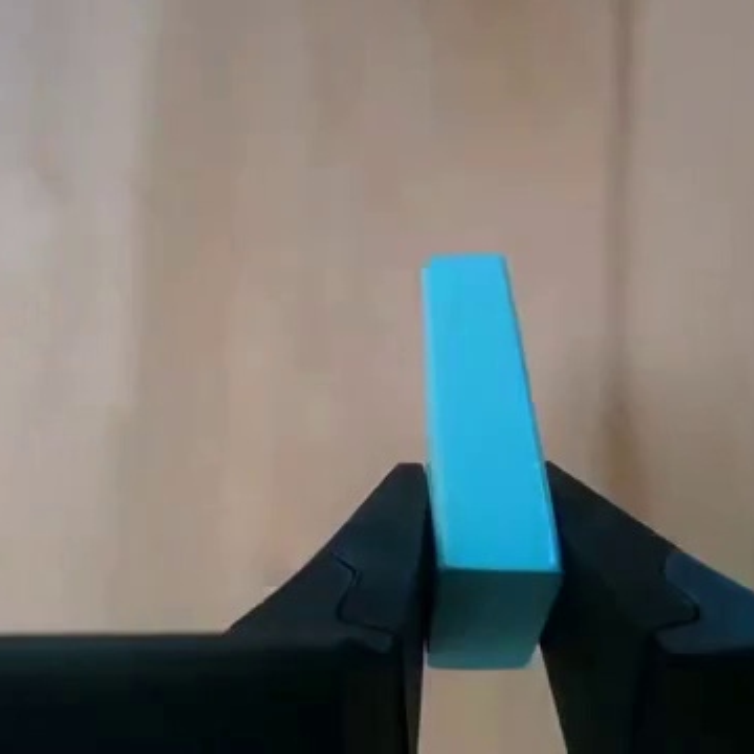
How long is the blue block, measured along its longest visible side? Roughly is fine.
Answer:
6 cm.
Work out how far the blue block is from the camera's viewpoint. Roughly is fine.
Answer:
8 cm.
